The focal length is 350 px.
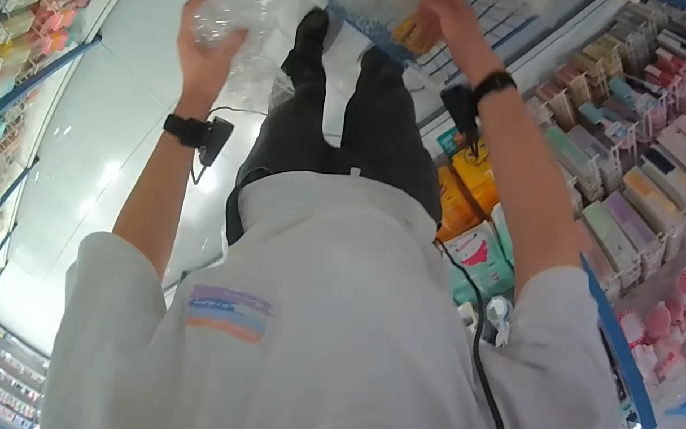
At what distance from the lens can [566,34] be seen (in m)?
1.12

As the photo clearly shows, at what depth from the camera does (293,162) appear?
2.164 feet

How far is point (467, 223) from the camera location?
1.29m

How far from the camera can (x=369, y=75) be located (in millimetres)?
971

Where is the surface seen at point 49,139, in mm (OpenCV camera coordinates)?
(-2013, -395, 1714)

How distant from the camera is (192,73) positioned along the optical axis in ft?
1.27

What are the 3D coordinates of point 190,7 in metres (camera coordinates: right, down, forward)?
(-0.192, -0.250, 0.345)

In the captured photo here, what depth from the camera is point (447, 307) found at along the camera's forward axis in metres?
0.30

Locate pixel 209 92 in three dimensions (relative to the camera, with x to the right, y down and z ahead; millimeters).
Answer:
(-175, -154, 410)

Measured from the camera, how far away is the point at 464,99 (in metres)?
0.44

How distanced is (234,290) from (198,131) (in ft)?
0.86

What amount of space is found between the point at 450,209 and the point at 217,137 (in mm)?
993

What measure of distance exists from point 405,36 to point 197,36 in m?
0.49

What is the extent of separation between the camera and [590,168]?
35.46 inches

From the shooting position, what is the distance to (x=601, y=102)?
1.10m
